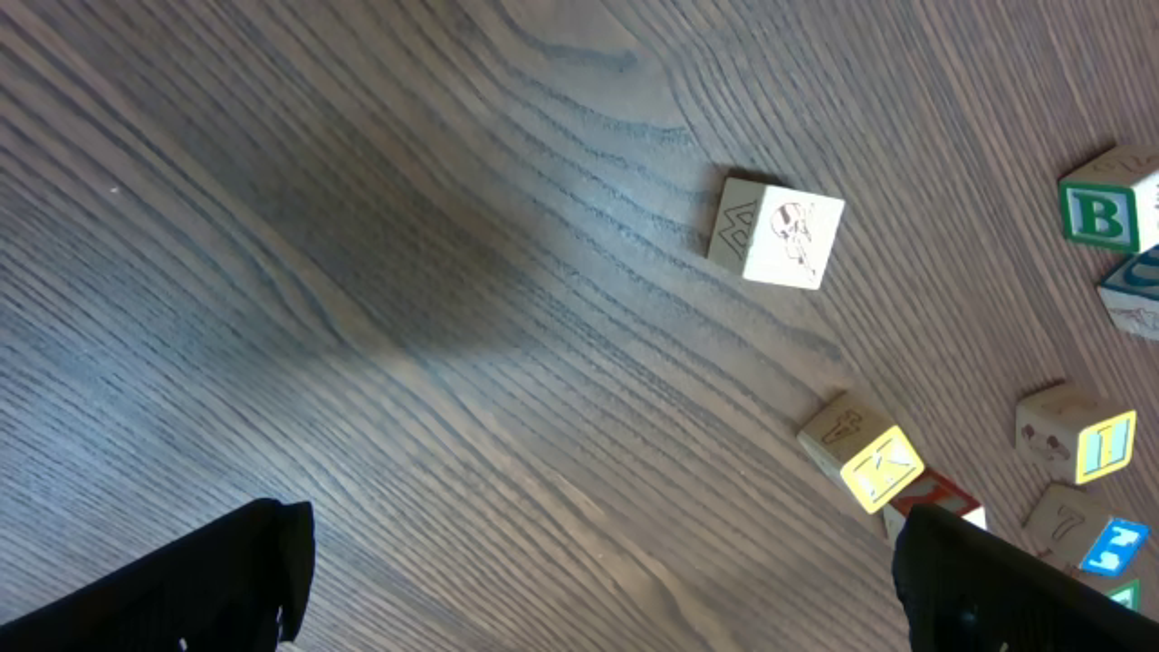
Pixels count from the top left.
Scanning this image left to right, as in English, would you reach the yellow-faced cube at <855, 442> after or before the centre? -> after
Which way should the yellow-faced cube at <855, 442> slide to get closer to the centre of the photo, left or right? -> left
